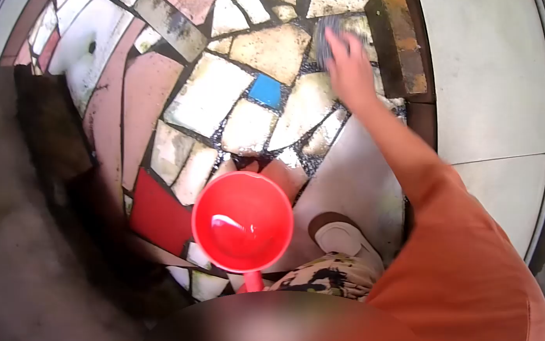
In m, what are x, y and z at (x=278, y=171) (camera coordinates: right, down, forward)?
(0.014, 0.002, 0.548)

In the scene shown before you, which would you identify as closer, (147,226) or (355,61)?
(355,61)

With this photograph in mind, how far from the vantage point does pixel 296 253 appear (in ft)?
1.955

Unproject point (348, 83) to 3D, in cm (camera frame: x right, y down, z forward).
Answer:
(12.1, -14.3, 36.0)

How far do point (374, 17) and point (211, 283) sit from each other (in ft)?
2.681

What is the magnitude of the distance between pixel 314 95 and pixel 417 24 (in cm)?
27.3

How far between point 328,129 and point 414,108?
7.95 inches

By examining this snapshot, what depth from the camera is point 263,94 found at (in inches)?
20.20

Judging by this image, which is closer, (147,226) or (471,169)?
(471,169)

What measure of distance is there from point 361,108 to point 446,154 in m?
0.198

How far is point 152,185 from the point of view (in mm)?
595

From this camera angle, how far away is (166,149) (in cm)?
56.6

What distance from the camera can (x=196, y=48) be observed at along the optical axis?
1.651 feet

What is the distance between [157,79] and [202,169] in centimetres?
25.9

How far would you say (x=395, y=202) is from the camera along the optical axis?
53.2cm

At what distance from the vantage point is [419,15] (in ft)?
1.063

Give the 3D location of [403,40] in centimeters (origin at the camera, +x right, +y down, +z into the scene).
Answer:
(23.9, -25.2, 35.5)

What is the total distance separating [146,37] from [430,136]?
710mm

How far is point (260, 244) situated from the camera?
49.2 cm

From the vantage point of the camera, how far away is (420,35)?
0.342 m
